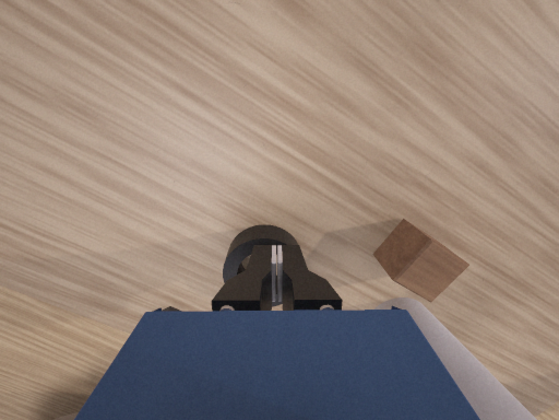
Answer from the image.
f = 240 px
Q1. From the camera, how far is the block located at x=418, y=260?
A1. around 131 mm

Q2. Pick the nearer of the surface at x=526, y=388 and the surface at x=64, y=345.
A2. the surface at x=64, y=345

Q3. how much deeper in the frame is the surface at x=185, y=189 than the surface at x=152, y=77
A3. around 21 mm

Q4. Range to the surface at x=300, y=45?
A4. around 120 mm

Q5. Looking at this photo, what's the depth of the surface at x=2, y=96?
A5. around 124 mm

